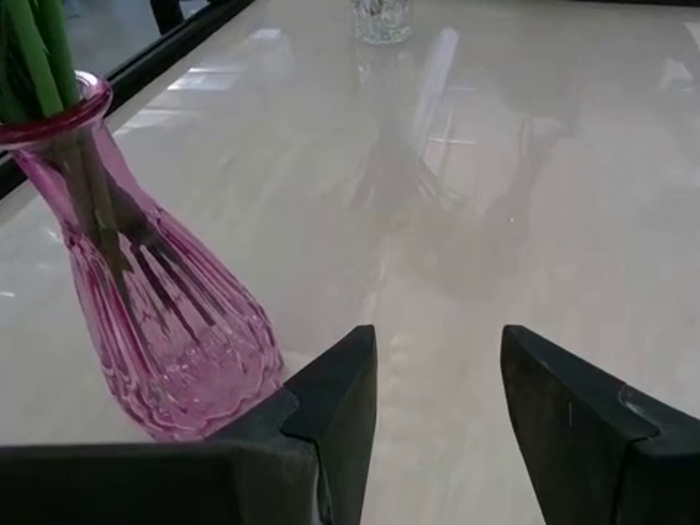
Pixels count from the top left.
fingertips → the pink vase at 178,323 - 104 millimeters
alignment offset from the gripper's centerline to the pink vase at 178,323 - 87 millimeters left, 20 millimeters down
